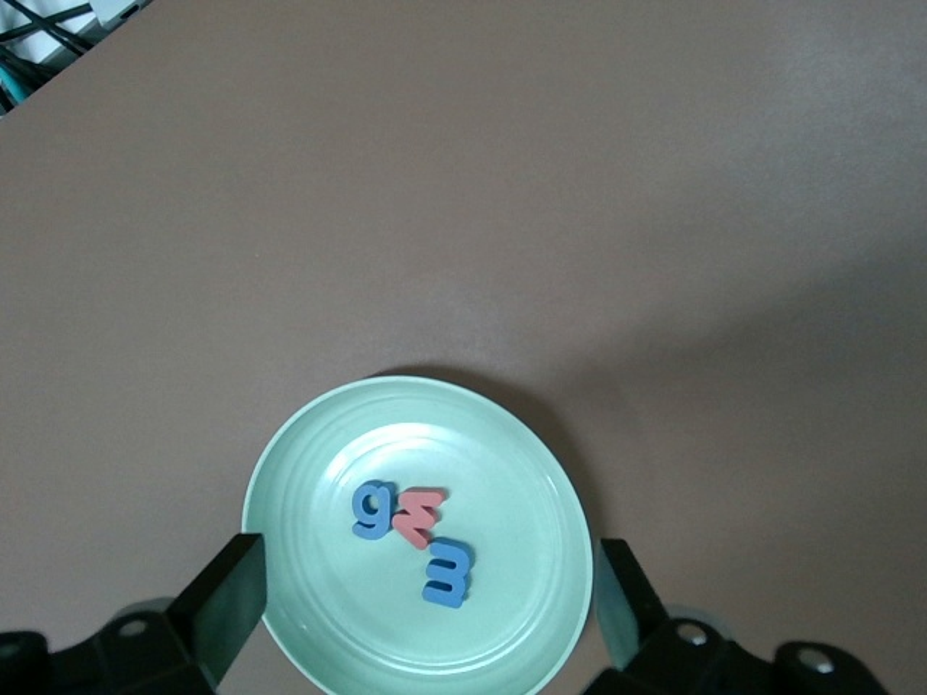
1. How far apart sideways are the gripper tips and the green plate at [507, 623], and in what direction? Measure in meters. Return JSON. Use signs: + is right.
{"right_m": 0.033}
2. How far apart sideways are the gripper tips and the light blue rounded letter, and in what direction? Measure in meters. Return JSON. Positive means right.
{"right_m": -0.044}
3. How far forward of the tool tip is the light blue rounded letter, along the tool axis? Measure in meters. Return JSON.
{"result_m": 0.163}
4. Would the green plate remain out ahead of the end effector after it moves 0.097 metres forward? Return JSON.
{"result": true}
